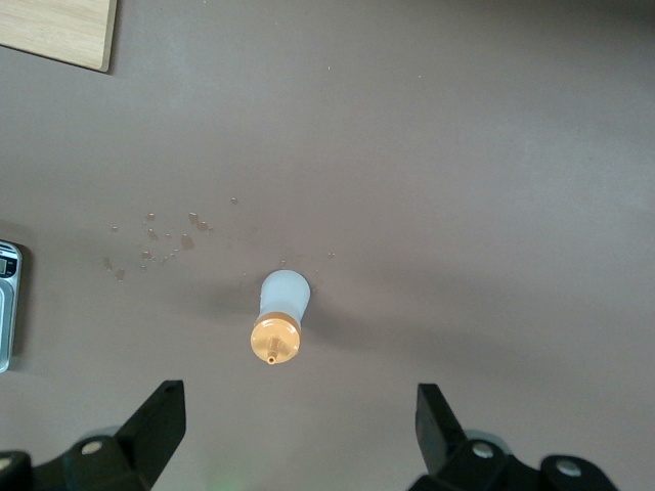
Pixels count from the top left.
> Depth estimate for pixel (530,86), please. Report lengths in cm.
Estimated at 52 centimeters.
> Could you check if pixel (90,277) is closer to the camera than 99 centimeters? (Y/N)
Y
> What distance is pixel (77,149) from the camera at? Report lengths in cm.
Approximately 54 centimeters.
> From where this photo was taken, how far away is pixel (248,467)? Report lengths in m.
Around 0.65 meters.
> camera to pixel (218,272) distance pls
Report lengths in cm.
That's 58 centimeters.
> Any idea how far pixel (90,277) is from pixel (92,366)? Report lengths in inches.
Roughly 6 inches in a straight line.
